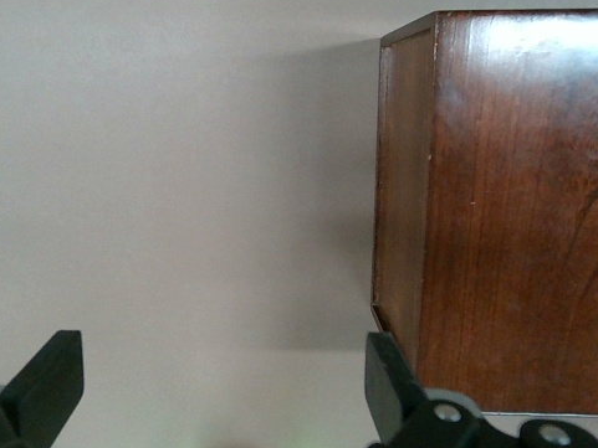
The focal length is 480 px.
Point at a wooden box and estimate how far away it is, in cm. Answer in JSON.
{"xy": [511, 295], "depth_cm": 39.9}
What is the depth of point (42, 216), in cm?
63.8
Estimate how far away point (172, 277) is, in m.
0.644
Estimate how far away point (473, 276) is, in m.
0.399
